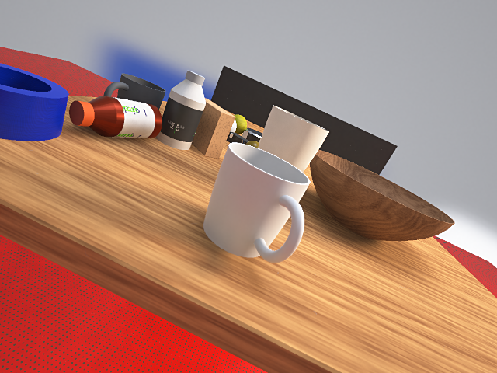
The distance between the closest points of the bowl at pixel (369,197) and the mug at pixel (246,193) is 5 inches.
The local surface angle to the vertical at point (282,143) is 5 deg.
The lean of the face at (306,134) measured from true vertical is 2 deg.
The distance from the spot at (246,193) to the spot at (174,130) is 10 inches.
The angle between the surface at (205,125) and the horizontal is 90 deg.
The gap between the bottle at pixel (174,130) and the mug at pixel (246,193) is 8 inches.
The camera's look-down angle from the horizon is 19 deg.
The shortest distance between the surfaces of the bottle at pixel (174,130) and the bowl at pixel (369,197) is 8 inches.
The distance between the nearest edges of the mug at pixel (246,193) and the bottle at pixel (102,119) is 7 inches.
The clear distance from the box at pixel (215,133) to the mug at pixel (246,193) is 8 inches.
